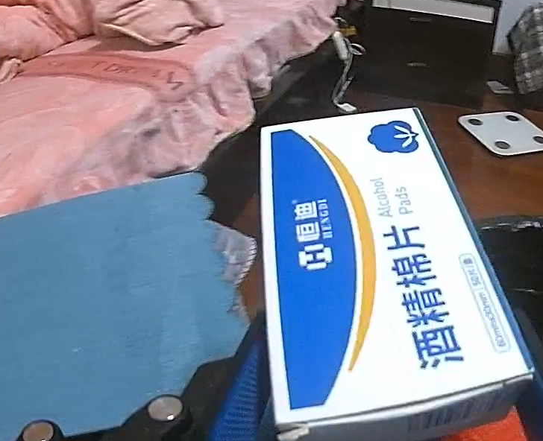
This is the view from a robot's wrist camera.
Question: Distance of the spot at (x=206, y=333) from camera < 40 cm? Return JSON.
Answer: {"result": true}

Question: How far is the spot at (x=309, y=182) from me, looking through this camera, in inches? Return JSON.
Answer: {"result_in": 5.0}

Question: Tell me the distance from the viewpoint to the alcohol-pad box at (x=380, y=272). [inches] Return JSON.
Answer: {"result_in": 4.1}

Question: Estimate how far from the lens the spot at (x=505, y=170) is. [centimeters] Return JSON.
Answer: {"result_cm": 129.8}

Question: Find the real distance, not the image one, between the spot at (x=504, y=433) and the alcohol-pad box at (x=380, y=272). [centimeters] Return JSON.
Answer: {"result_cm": 27.3}

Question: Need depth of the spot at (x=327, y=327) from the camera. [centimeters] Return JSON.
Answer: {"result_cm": 9.6}

